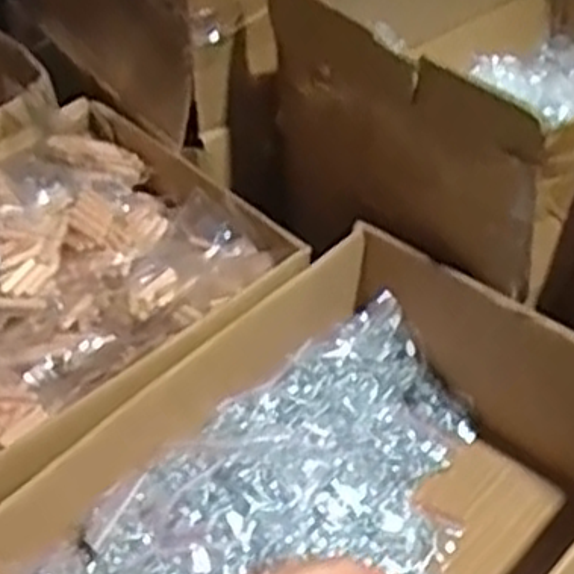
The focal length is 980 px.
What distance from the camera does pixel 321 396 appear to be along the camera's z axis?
62.1 cm

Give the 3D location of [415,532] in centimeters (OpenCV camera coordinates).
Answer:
(8.0, 15.2, 59.3)

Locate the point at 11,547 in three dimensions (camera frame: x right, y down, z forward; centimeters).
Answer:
(-14.7, 13.9, 52.3)

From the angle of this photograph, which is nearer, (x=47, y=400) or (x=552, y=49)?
(x=47, y=400)

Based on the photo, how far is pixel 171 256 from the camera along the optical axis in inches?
25.44

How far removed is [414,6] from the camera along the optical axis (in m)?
0.728

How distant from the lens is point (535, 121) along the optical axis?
0.512 meters

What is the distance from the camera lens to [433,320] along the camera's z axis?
63.5cm

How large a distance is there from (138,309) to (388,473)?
0.184m

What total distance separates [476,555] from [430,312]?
158 mm

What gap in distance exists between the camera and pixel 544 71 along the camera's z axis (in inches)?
32.36

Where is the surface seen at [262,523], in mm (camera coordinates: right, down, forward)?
(-13, 129, 527)

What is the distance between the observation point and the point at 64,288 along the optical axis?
0.620m

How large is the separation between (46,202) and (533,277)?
0.315m

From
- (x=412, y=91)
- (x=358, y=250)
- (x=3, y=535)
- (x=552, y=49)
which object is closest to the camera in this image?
(x=3, y=535)

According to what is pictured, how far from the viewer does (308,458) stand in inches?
23.18

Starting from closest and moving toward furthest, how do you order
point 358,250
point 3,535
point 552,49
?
point 3,535, point 358,250, point 552,49

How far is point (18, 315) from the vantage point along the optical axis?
23.97 inches

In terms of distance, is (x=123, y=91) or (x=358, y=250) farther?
(x=123, y=91)

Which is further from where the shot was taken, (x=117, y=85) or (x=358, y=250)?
(x=117, y=85)

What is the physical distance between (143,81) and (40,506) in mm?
332

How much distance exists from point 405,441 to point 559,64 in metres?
0.398

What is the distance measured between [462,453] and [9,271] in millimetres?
304
